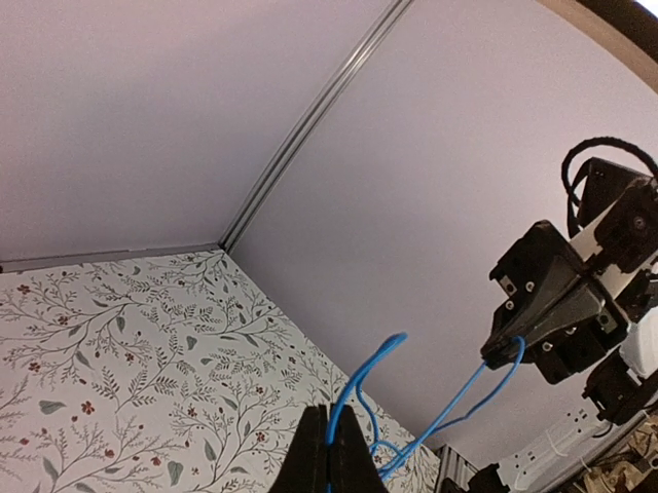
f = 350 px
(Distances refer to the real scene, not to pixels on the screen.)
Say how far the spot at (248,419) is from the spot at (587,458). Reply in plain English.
Somewhere around 55.6 cm.
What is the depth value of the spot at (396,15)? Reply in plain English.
Depth: 66.9 cm.
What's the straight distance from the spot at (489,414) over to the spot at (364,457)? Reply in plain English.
Somewhere around 77.5 cm.
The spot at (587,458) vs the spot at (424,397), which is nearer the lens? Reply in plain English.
I'd say the spot at (587,458).
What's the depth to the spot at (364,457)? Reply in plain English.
The camera is 6.7 cm from the spot at (364,457).
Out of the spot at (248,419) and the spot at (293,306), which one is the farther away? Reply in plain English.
The spot at (293,306) is further.
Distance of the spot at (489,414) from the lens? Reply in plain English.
Roughly 66.2 cm from the viewpoint.
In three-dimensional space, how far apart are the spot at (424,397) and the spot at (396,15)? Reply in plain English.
Estimated: 86.1 cm.
